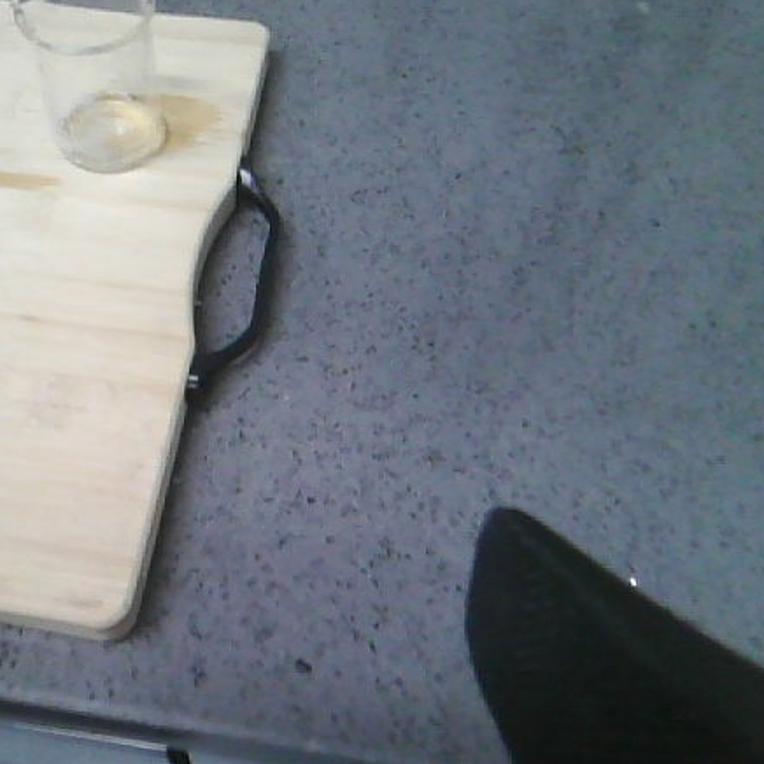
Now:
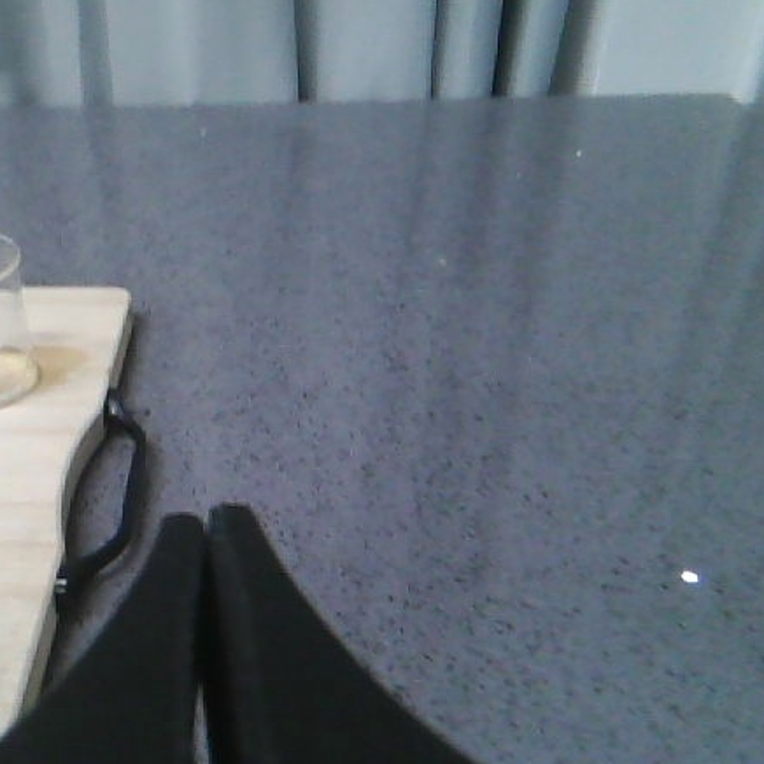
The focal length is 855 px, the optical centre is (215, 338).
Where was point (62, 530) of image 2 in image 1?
[192, 320]
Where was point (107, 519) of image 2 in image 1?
[236, 305]
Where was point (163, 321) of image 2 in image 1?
[302, 64]
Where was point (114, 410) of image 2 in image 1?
[247, 181]
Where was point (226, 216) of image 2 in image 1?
out of view
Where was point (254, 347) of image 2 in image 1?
[404, 108]
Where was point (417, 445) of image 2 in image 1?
[579, 252]
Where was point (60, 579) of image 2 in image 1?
[192, 375]
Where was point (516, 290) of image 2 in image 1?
[725, 54]
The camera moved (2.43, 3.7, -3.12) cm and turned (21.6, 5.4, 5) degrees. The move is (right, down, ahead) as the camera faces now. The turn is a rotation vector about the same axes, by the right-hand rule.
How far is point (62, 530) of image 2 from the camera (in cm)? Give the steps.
Same point in image 1: (192, 320)
Lens distortion: small
Corrected for the turn = (192, 320) rotated by (-21.6, -5.4, -5) degrees = (119, 663)
Parallax in y = 663 − 530 = 133 px
Pixels from centre = 663 − 338 = 325 px
Depth = (focal length × move down − pixels from centre × move ahead) ÷ parallax = (855 × 3.7 − 325 × (-3.12)) ÷ 133 = (3163.5 − (-1014)) ÷ 133 = 4177.5 ÷ 133 = 31.4 cm
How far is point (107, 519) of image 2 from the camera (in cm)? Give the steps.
Same point in image 1: (236, 305)
Lens distortion: small
Corrected for the turn = (236, 305) rotated by (-21.6, -5.4, -5) degrees = (165, 641)
Parallax in y = 641 − 519 = 122 px
Pixels from centre = 641 − 338 = 303 px
Depth = (focal length × move down − pixels from centre × move ahead) ÷ parallax = (855 × 3.7 − 303 × (-3.12)) ÷ 122 = (3163.5 − (-945.36)) ÷ 122 = 4108.86 ÷ 122 = 33.7 cm
